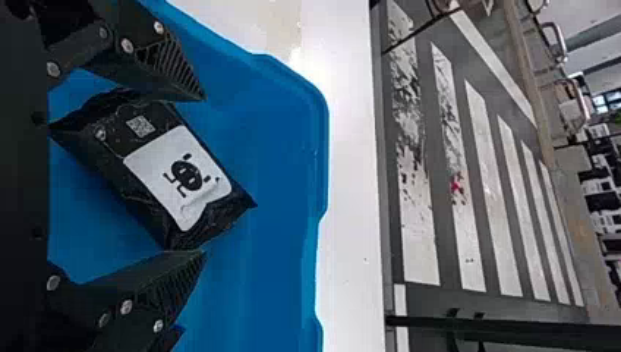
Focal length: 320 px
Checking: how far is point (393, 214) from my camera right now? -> roughly 184.2 cm
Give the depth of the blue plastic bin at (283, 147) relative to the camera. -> roughly 30.0 cm
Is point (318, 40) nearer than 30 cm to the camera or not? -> no
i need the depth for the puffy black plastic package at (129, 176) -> roughly 19.5 cm
